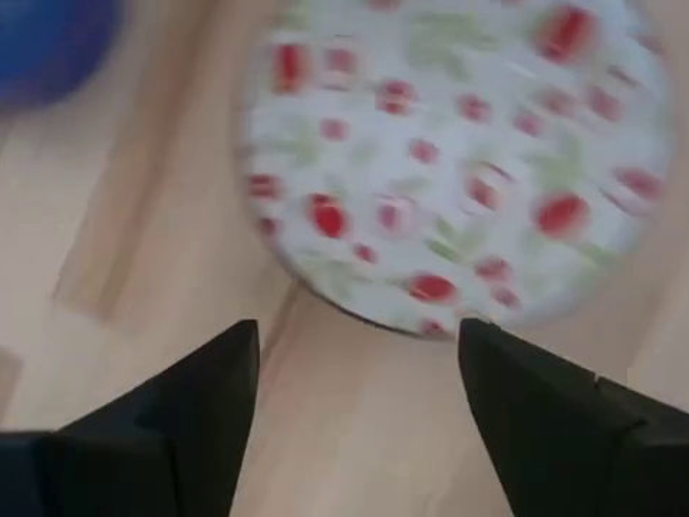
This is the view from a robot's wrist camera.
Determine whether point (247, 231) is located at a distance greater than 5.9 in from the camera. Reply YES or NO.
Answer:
YES
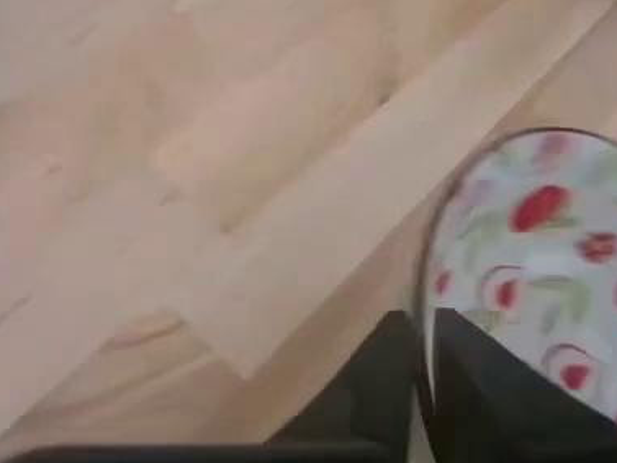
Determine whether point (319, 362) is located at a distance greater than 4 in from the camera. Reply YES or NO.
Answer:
YES
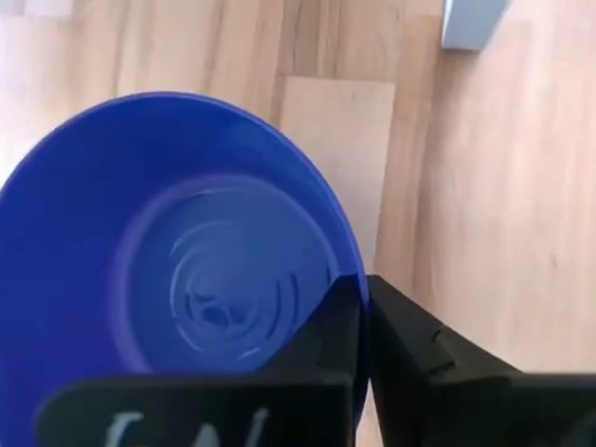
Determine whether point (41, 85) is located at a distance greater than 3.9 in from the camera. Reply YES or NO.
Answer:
YES
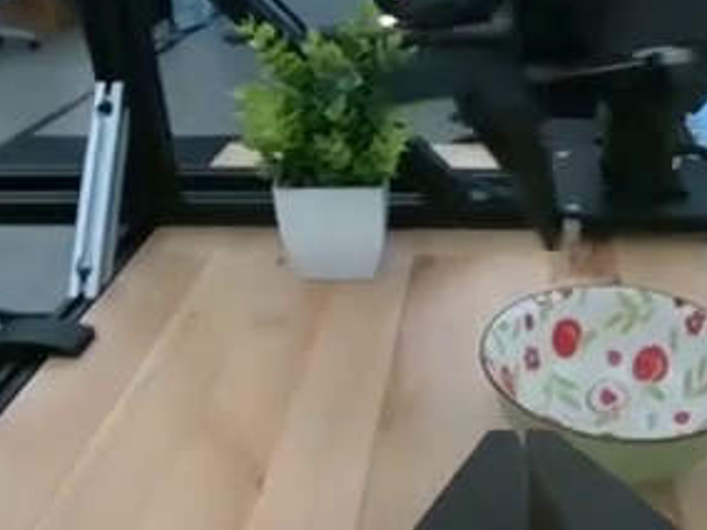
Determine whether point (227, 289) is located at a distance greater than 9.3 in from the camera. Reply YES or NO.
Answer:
YES
